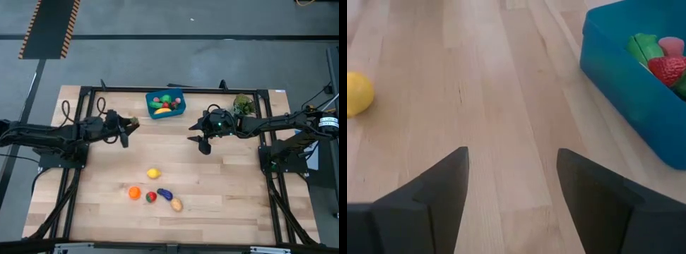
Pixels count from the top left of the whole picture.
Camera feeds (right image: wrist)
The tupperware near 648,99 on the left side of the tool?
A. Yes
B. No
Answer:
B
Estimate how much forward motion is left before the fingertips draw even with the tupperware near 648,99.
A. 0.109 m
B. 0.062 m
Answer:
A
